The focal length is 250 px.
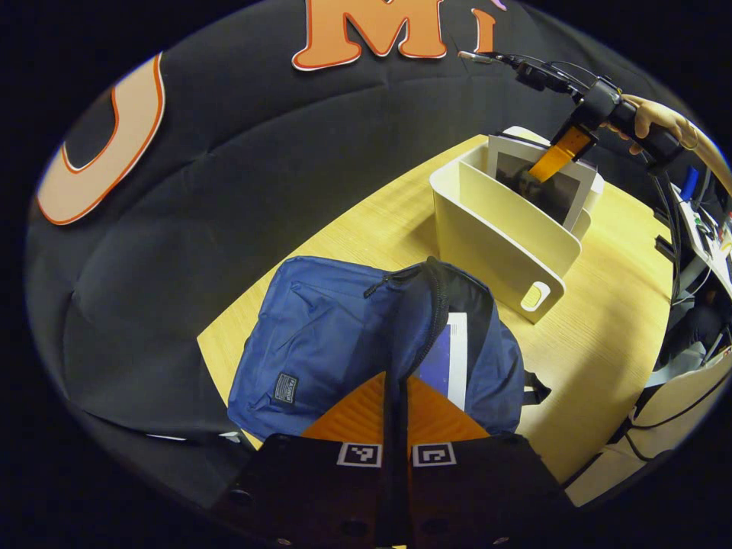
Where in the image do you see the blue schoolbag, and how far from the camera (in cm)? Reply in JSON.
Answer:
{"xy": [327, 344], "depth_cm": 29.8}

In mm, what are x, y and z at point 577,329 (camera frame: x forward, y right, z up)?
(292, 361, -106)

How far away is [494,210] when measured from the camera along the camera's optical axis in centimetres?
34.3

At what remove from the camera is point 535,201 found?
0.950ft

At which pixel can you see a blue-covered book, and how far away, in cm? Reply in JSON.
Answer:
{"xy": [451, 359], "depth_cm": 28.6}

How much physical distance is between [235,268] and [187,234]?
13.7 cm

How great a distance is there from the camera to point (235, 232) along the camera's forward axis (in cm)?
38.3

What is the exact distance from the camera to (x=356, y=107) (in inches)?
13.75

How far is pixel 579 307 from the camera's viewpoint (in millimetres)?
312

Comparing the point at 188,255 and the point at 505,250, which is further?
the point at 188,255

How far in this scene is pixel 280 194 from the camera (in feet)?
1.288

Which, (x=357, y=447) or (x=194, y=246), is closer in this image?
(x=357, y=447)

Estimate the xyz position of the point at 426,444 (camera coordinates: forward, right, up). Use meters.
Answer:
(0.064, 0.020, -0.068)

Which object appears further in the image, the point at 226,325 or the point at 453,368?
the point at 226,325

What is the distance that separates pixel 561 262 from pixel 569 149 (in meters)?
0.200

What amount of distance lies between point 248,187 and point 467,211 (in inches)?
13.03

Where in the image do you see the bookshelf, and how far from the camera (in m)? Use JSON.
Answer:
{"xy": [502, 236], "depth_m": 0.255}

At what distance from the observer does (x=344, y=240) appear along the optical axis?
0.520 metres

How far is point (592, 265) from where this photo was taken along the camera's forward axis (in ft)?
1.130

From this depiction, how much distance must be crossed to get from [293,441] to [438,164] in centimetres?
71.5

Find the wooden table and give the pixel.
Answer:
(601, 320)
